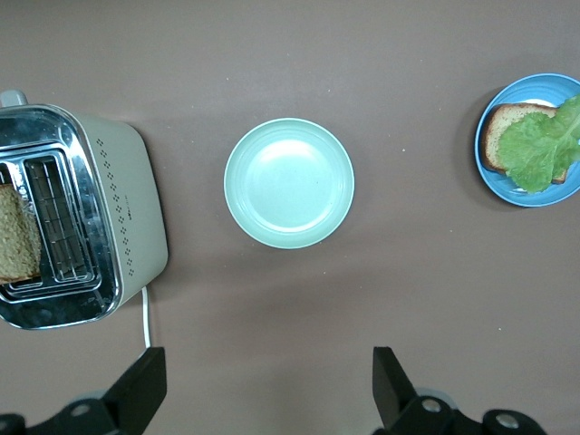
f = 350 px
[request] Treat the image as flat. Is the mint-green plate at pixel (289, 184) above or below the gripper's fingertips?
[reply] above
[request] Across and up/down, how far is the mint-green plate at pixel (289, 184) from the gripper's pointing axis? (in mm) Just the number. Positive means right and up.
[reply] (4, 86)
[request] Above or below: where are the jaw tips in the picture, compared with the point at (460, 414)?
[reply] above
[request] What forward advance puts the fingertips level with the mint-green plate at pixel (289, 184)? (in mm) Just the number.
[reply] 401
